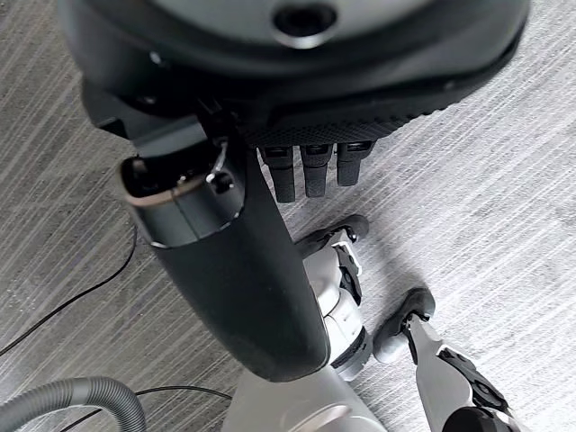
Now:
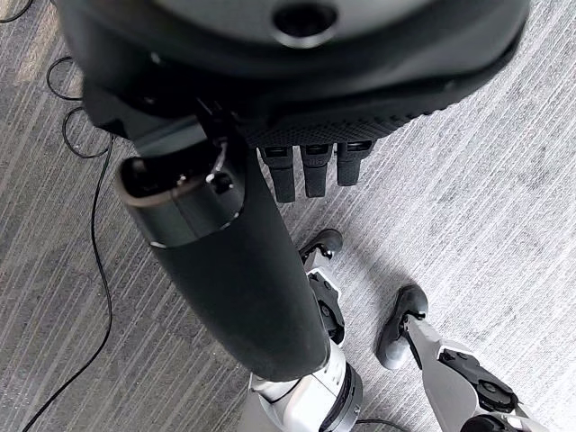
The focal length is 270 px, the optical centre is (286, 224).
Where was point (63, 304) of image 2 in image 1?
[91, 224]
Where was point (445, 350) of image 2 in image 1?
[446, 349]
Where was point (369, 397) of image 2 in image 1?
[355, 382]
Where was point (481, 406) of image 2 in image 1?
[472, 400]
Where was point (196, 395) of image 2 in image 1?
[193, 339]
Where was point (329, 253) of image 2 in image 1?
[354, 237]
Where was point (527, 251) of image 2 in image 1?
[544, 284]
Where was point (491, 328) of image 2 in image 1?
[488, 348]
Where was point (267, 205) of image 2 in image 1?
on the gripper
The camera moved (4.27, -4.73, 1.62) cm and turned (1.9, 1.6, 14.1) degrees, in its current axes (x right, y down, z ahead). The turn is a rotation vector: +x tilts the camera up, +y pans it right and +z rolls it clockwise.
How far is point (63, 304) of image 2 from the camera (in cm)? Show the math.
Match in image 1: (91, 224)
Lens distortion: small
With the camera's turn undone = (91, 224) rotated by (-1.9, -1.6, -14.1) degrees = (86, 283)
Parallax in x = 86 - 63 = 23 px
Pixels from centre = 86 - 286 = -200 px
Depth = (focal length * move right - pixels from centre * move ahead) / parallax = (270 * 4.27 - (-200) * 1.62) / 23 = (1152.9 - (-324)) / 23 = 1476.9 / 23 = 64.2 cm
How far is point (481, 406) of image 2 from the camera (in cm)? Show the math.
Match in image 1: (472, 400)
Lens distortion: small
With the camera's turn undone = (472, 400) rotated by (-1.9, -1.6, -14.1) degrees = (503, 359)
Parallax in y = 359 - 406 = -47 px
Pixels from centre = 359 - 224 = 135 px
Depth = (focal length * move down - pixels from centre * move ahead) / parallax = (270 * (-4.73) - 135 * 1.62) / (-47) = (-1277.1 - 218.7) / (-47) = -1495.8 / (-47) = 31.8 cm
